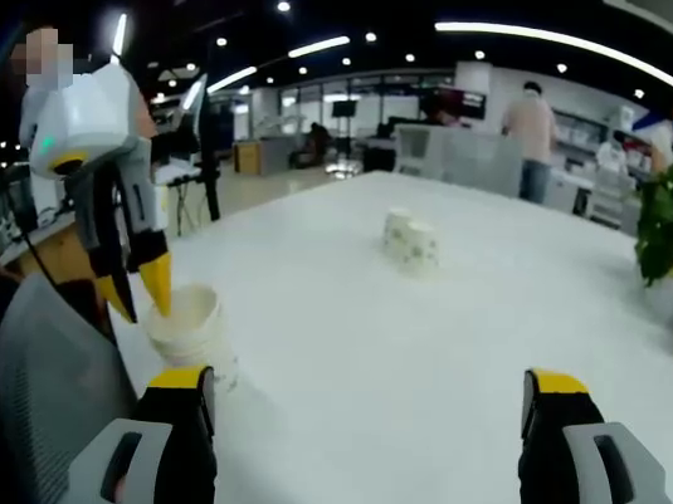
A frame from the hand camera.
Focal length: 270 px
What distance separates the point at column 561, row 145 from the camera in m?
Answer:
3.07 meters.
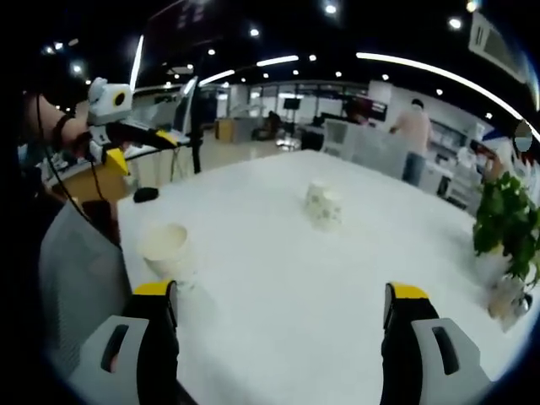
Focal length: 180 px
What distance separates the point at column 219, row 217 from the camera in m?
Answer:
0.43 meters.
